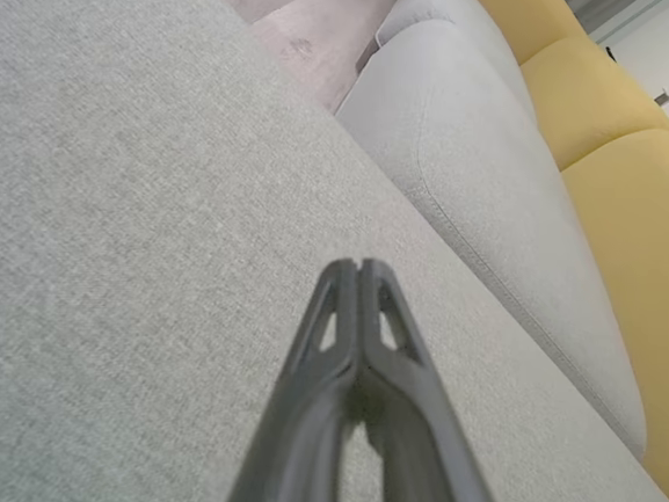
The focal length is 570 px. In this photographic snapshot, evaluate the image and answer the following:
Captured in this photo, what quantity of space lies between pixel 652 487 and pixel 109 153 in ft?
1.88

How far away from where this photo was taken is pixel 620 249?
120.8 centimetres

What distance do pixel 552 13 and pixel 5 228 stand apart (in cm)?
284.5

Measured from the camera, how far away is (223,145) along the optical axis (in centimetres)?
25.2

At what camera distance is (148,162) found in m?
0.21

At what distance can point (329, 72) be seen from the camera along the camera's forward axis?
157.7cm

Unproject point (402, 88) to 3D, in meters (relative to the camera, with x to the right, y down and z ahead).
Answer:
(0.111, -0.266, 0.916)

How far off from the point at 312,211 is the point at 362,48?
1.84 m

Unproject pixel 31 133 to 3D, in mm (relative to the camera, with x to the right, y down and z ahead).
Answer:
(-94, -37, 177)

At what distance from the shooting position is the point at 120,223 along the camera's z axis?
184 mm

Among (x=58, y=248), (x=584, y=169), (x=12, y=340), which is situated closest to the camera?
(x=12, y=340)

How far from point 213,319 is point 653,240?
1201 mm

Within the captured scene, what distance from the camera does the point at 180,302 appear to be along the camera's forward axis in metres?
0.19

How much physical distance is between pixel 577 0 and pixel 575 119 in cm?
195.2

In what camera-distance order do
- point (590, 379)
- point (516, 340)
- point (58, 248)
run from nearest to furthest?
1. point (58, 248)
2. point (516, 340)
3. point (590, 379)

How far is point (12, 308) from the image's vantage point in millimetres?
146

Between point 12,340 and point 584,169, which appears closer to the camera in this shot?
point 12,340

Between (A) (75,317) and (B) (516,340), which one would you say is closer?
(A) (75,317)

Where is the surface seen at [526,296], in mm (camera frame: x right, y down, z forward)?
(226, 53, 661)

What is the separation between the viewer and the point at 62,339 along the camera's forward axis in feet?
0.50

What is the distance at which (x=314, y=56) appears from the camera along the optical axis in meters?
1.56

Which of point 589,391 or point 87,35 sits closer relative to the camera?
point 87,35

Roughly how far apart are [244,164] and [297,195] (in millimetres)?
33
